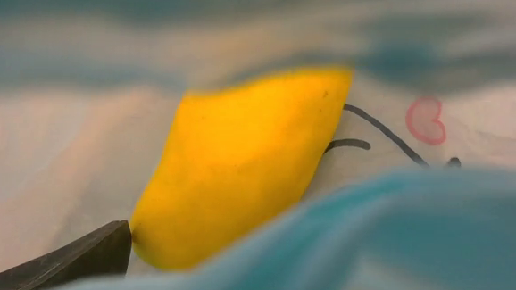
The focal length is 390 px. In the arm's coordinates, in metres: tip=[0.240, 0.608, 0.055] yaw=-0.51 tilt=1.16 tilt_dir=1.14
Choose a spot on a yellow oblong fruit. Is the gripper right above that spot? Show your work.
Yellow oblong fruit: at (242, 168)
Spot straight below the gripper: (245, 234)
Offset right in the picture ≈ 0.001 m
Offset up in the picture ≈ 0.025 m
Picture right, in the arm's axes = (cos(yaw), sin(yaw)) = (cos(-0.51), sin(-0.51)) = (0.873, -0.488)
Picture up, in the arm's axes = (-sin(yaw), cos(yaw)) = (0.488, 0.873)
Move = offset right × picture right + offset up × picture up = 0.001 × (0.873, -0.488) + 0.025 × (0.488, 0.873) = (0.013, 0.021) m
Goal = tip + move = (0.240, 0.608) + (0.013, 0.021) = (0.253, 0.629) m
Distance to move = √(0.013² + 0.021²) = 0.025 m
Lined up (within 0.02 m)? 0.025 ≥ 0.02, so no
